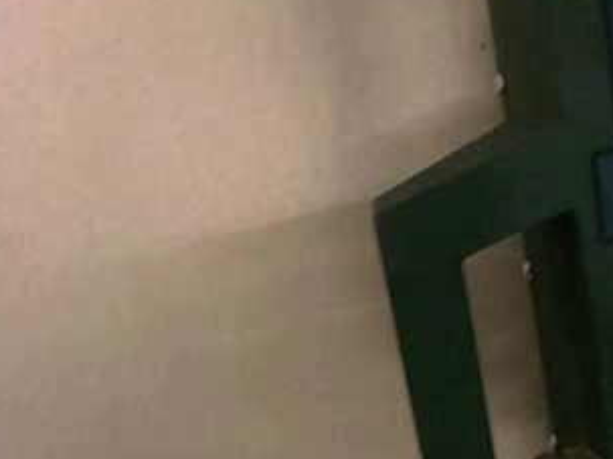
Q1. Estimate the distance from the camera to point <450, 233>.
a: 3.3 inches
b: 13.5 inches
c: 6.7 inches
A1. c

Q2. I'd like the distance from the camera to point <565, 312>.
a: 7.3 inches
b: 32.5 inches
c: 15.4 inches
A2. a

Q3. How far away does point <470, 63> sit from the point where this was shot?
a: 26.3 inches
b: 9.5 inches
c: 18.7 inches
d: 13.3 inches
A3. b

Q4. What's the depth of point <450, 213> in this frame?
a: 6.7 inches
b: 11.3 inches
A4. a

Q5. Answer this for the image: point <49, 94> closer to the camera than point <555, 195>?
a: No
b: Yes
A5. a

